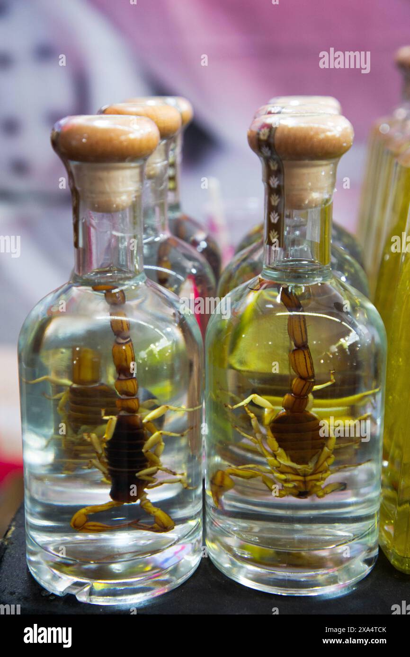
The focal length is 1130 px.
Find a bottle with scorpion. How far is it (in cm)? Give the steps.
Location: (111, 392)
Edge pixels: (104, 116), (114, 601)
Size in the image = √((114 - 104)² + (601 - 116)²) = 485 px
Physical size ≈ 18.3 cm
Depth = focal length · physical size / size in the image = 1130 · 18.3 / 485 = 42.6 cm
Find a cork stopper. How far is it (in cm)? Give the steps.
Location: (104, 138)
Edge pixels: (51, 138), (158, 138)
Size in the image = 158 - 51 = 107 px
Physical size ≈ 3.7 cm
Depth = focal length · physical size / size in the image = 1130 · 3.7 / 107 = 39.1 cm
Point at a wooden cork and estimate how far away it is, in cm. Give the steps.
Location: (105, 157)
Edge pixels: (82, 116), (130, 204)
Size in the image = √((130 - 82)² + (204 - 116)²) = 100 px
Physical size ≈ 3.5 cm
Depth = focal length · physical size / size in the image = 1130 · 3.5 / 100 = 39.5 cm
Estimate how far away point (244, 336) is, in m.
0.425
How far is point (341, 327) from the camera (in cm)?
42.0
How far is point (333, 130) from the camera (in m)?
0.395
